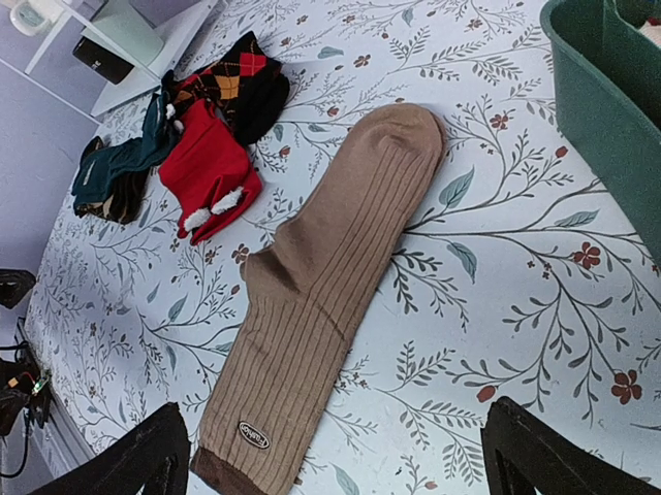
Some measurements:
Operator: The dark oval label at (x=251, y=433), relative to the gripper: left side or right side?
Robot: Going by the photo, left.
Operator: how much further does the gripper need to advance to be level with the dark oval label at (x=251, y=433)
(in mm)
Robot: The dark oval label at (x=251, y=433): 75 millimetres.
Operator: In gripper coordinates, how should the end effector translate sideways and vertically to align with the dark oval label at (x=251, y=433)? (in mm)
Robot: It's 56 millimetres to the left and 117 millimetres down in the gripper's frame.
